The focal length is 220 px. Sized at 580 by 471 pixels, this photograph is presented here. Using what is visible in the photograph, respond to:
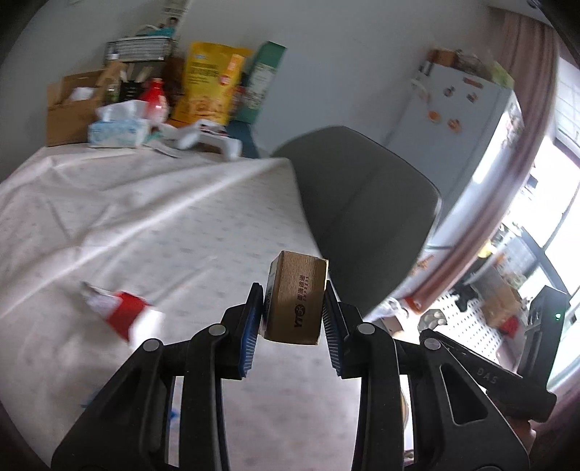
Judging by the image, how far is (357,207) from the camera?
51.8 centimetres

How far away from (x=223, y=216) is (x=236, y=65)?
546mm

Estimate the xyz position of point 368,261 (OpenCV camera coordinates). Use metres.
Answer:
(0.164, 0.061, 0.443)

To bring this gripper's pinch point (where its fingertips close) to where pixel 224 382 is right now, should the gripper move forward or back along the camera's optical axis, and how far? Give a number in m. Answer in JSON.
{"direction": "forward", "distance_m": 0.025}

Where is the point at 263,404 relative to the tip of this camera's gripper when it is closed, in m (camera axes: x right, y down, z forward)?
(-0.022, 0.115, 0.019)

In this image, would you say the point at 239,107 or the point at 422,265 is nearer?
the point at 239,107

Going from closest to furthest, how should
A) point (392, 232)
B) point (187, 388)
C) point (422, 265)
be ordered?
1. point (187, 388)
2. point (392, 232)
3. point (422, 265)

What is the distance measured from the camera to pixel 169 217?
10.98 inches

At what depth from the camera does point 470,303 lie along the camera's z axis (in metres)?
1.73

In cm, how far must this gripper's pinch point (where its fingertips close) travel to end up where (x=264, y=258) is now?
16.3

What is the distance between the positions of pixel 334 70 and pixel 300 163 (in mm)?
607

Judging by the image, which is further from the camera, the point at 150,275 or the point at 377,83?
the point at 377,83

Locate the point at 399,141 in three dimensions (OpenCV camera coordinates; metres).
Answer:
(0.578, -0.479, 1.003)

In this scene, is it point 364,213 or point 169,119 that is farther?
point 169,119

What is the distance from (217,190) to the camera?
0.36 metres

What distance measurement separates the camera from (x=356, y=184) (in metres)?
0.53

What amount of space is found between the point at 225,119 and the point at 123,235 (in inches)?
23.54

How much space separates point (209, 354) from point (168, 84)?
90.5 centimetres

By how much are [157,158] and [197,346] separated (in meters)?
0.43

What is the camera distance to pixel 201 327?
0.618 feet

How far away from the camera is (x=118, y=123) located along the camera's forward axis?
13.03 inches

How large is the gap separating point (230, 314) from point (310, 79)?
1.00 meters

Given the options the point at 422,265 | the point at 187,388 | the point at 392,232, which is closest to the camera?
the point at 187,388

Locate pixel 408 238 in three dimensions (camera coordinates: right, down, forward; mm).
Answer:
(229, 12, 386)

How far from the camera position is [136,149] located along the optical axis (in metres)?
0.37

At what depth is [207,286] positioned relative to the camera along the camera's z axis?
227mm

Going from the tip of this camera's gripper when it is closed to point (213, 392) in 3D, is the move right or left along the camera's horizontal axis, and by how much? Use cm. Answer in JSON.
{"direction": "left", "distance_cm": 2.0}
